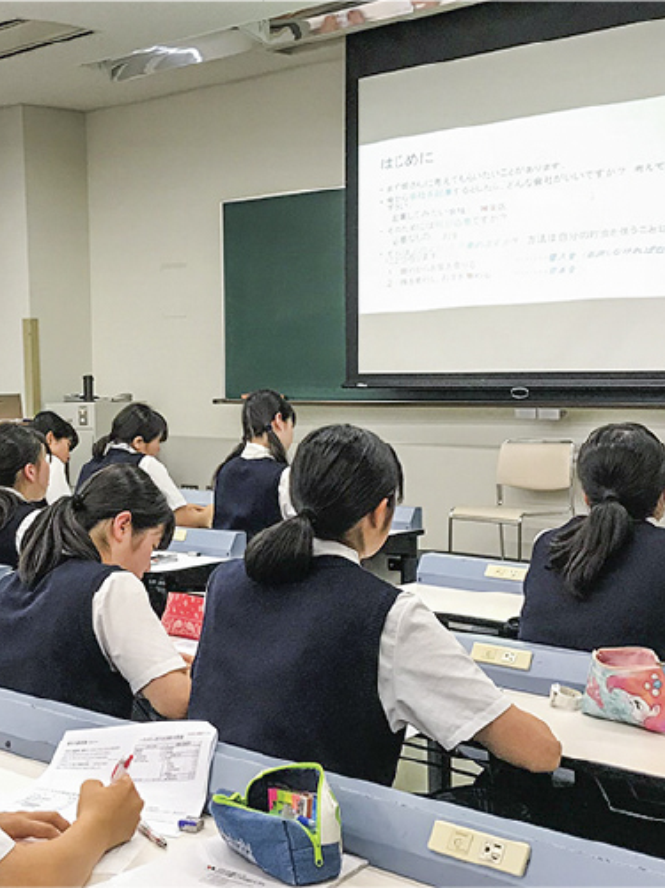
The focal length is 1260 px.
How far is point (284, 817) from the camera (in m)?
1.557
